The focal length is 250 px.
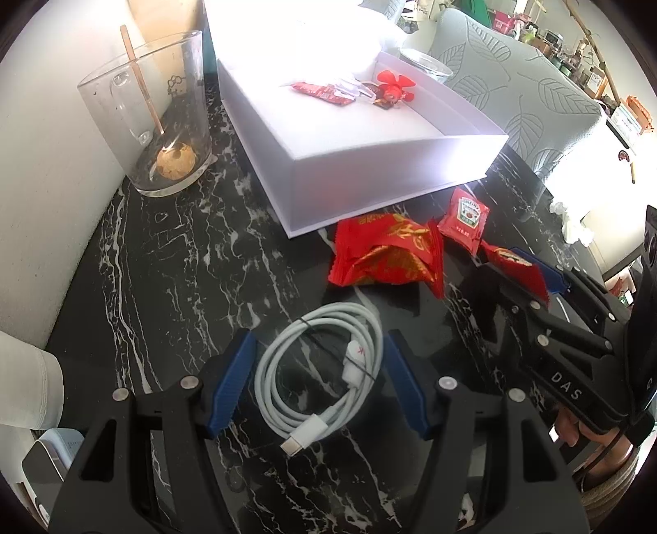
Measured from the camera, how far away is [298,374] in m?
0.118

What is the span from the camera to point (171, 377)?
0.348 ft

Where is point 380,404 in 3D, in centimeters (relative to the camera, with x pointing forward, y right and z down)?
(11.4, 3.1, 7.1)

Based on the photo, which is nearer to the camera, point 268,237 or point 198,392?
point 198,392

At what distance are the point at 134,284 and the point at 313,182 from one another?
0.125 metres

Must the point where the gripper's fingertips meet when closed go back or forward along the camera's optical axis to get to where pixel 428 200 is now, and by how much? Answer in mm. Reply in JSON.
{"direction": "forward", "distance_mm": 55}

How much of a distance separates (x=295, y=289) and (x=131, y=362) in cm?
10.7

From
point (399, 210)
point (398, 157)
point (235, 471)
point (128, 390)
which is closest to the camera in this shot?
point (128, 390)

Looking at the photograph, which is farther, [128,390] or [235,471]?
[235,471]

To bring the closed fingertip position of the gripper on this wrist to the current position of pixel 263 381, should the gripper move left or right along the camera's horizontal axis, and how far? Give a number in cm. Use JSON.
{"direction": "left", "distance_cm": 2.7}

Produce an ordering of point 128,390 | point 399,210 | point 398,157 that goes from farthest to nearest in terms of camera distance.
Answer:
point 399,210 > point 398,157 > point 128,390

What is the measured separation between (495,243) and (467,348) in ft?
0.327

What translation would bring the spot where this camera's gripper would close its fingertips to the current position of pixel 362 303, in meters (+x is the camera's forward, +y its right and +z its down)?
(0.009, 0.024, -0.014)

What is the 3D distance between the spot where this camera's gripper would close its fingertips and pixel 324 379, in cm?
2.5

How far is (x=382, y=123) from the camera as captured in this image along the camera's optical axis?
0.751 ft

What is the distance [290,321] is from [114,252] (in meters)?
0.135

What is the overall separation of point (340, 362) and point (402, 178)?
0.395 ft

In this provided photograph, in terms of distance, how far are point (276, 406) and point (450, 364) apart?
0.100 m

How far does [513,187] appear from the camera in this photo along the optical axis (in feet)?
0.729

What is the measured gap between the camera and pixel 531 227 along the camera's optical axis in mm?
194

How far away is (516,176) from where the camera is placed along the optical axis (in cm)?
23.6

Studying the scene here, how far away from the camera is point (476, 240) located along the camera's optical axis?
6.50 inches

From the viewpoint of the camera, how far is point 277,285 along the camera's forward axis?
5.47 inches

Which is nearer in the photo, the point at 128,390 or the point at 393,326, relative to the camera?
the point at 128,390

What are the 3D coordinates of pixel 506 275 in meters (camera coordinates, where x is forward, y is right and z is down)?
(0.120, 0.110, 0.006)

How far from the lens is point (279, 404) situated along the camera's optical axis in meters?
0.106

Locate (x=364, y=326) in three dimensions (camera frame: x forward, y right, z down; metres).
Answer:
(0.124, 0.022, 0.030)
